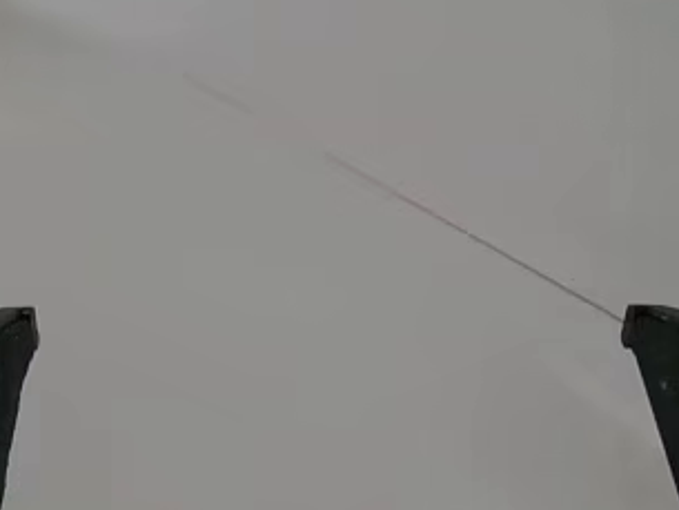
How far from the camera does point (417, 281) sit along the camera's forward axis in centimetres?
30.8

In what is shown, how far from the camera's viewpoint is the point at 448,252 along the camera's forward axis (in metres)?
0.319

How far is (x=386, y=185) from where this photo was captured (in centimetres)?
34.2

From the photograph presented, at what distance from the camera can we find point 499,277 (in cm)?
31.2

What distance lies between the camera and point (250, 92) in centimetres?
38.0

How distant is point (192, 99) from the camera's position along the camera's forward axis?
374 millimetres

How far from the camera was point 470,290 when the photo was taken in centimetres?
30.7
